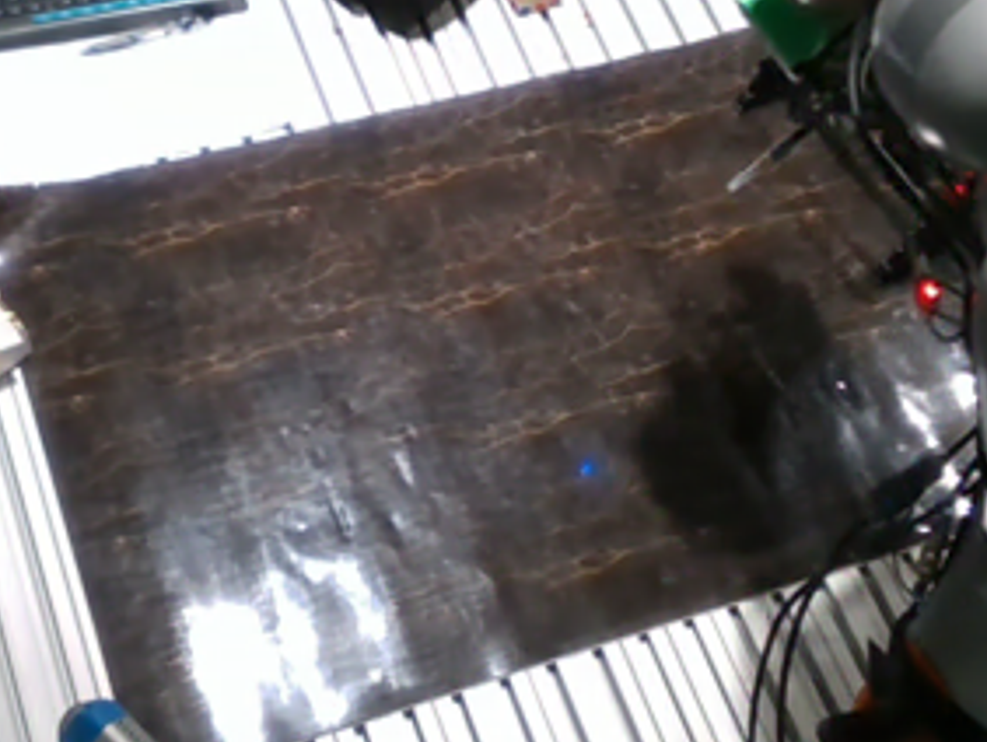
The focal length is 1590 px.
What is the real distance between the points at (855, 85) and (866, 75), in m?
0.015
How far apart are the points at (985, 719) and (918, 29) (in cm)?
39.4
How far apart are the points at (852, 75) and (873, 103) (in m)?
0.048
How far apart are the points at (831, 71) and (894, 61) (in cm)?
33.8
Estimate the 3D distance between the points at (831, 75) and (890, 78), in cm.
33.4
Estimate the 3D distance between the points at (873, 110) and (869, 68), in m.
0.048
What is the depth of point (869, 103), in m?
1.278
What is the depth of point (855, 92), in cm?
127.1
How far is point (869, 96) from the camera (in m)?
1.277
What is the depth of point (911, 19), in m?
0.889
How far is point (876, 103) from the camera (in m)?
1.278
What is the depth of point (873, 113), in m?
1.280
